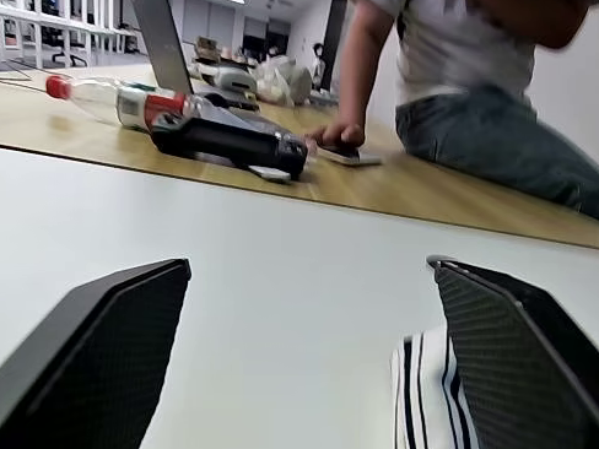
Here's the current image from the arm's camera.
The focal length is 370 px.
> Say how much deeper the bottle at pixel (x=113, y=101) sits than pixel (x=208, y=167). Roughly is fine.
about 8cm
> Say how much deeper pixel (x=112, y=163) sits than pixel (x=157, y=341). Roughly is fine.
about 32cm
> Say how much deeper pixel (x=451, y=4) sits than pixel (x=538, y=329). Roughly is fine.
about 77cm
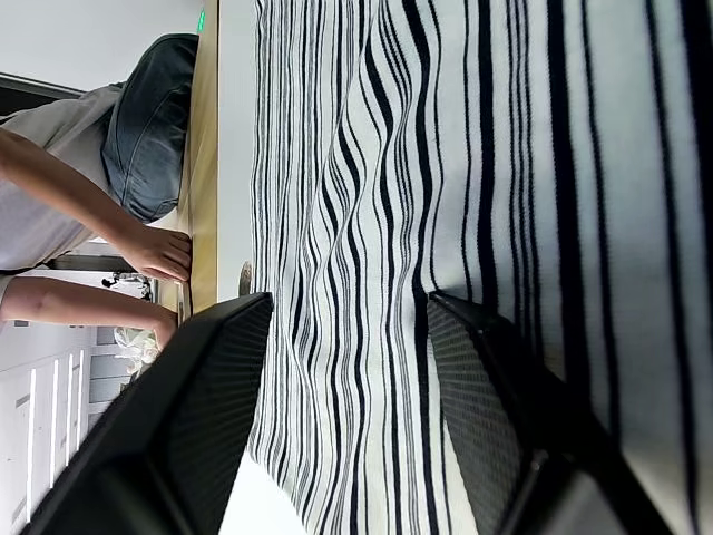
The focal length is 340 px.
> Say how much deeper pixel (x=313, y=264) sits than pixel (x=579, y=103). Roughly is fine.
about 10cm
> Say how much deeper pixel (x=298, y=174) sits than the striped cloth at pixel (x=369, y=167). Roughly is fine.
about 6cm
